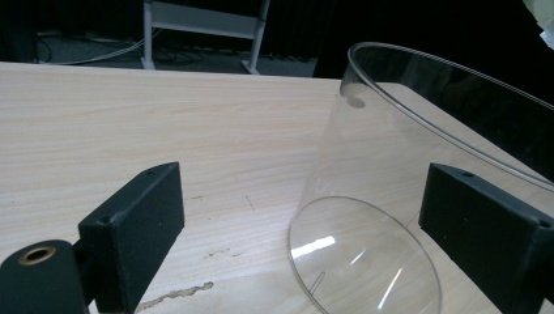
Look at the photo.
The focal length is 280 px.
depth of the container at 392,151
Give it in mm. It's roughly 126 mm from the lens.
What's the distance from my viewpoint to the spot at 277,152? Give it in mm. About 339 mm.
Length of the straight line joining the spot at 277,152 and the container at 392,151? Give it in mm. Somewhere around 219 mm.
Is the spot at 120,85 less than 220 mm away from where the picture was taken? Reply YES or NO. NO.
Report the point-to-point distance between the spot at 220,253 and the spot at 154,75. Give it in mm. About 300 mm apart.
From the camera, how far is the spot at 220,253? Give it in mm. About 217 mm.
Estimate, in the real 3D scene, the distance from the spot at 412,206 to the spot at 243,291. Give it in mm. 132 mm
